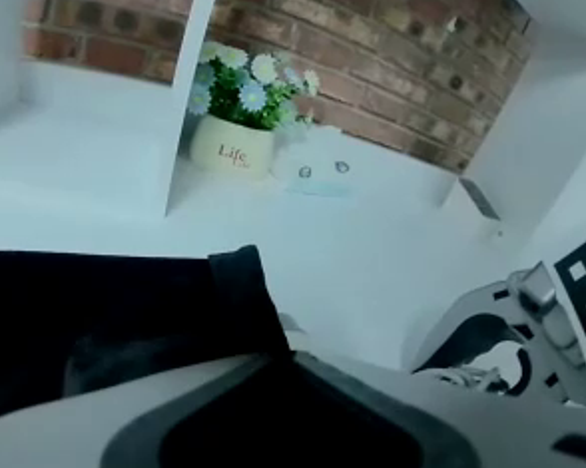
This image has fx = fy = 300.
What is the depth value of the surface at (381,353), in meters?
0.278 m

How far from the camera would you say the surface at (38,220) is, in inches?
9.0 in

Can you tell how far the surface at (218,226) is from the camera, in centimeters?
33.3 cm

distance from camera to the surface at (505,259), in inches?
24.1 in

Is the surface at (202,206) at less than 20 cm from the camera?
no

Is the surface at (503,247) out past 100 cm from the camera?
no

